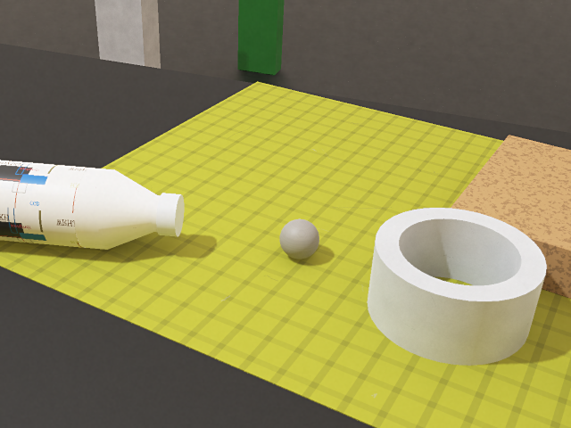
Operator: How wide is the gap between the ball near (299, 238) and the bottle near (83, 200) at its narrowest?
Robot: 7.1 cm.
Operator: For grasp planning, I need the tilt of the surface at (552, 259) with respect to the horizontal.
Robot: 90°.
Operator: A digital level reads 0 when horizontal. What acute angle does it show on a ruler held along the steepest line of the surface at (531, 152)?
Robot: 0°.
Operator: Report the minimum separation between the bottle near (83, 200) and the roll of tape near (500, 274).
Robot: 13.8 cm.
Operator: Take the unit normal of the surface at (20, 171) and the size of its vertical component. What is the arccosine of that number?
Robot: 10°.
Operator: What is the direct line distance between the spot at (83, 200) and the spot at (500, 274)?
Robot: 28.4 cm.
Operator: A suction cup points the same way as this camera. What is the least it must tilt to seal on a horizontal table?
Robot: 59°.
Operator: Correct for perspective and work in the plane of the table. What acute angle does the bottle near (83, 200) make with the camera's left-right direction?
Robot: 5°.
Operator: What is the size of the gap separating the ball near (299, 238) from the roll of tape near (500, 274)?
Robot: 4.7 cm.
